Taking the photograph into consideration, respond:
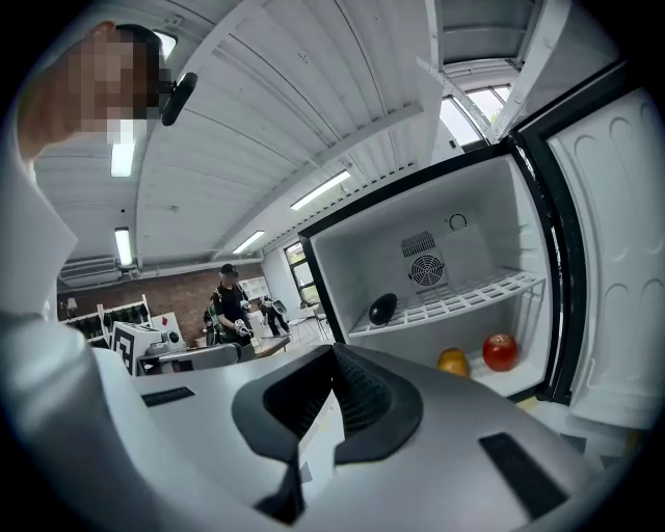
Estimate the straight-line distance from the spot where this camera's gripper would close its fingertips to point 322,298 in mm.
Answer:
186

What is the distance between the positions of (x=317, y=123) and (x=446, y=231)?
204.5cm

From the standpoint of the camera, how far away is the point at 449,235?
34.8cm

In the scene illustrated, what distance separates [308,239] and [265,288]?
184.68 inches

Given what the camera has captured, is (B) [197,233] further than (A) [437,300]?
Yes

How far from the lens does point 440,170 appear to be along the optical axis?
0.18 metres

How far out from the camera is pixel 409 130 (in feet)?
6.36

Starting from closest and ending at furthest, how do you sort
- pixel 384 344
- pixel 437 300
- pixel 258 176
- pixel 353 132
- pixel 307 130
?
pixel 437 300, pixel 384 344, pixel 307 130, pixel 353 132, pixel 258 176

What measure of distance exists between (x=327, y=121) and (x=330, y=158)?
53.9 cm

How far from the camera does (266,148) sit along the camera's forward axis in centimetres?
162.2

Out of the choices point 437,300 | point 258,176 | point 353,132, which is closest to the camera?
point 437,300

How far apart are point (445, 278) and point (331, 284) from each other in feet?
1.00

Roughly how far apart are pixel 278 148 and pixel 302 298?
11.423 ft

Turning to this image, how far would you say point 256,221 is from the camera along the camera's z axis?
315.8cm

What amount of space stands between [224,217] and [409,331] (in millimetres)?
3462

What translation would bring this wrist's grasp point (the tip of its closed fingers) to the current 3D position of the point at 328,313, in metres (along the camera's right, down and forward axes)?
(-0.001, 0.037, 0.183)

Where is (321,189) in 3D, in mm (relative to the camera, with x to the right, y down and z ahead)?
(-186, -1247, 2422)

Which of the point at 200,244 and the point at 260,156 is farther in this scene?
the point at 200,244

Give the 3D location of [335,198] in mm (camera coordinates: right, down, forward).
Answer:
(52, -1651, 3708)

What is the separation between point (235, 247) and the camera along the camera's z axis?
387.7cm

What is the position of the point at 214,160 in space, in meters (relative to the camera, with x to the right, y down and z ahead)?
(-1.434, -1.277, 1.426)

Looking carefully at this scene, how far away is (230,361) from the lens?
6.05 inches

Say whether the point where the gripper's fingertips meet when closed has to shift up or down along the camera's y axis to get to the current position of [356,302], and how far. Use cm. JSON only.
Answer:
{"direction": "down", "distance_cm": 3.2}

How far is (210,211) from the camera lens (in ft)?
7.51

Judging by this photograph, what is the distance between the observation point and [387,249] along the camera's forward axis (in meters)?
0.42

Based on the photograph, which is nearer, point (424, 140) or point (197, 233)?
point (424, 140)

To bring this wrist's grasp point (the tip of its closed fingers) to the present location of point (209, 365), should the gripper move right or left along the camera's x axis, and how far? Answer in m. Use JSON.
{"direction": "left", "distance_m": 0.137}
